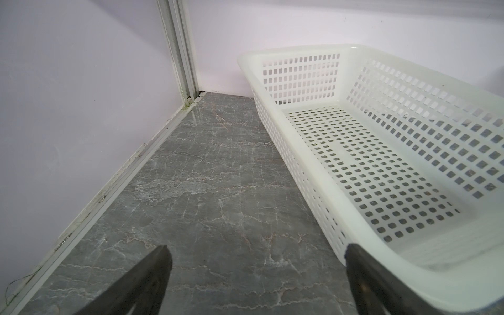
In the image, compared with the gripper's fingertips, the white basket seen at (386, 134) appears higher.
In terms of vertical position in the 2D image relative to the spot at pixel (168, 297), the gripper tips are further up.
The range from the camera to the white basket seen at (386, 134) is 30.6 centimeters.
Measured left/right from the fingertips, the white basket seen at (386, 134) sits 22.9 centimeters to the right.
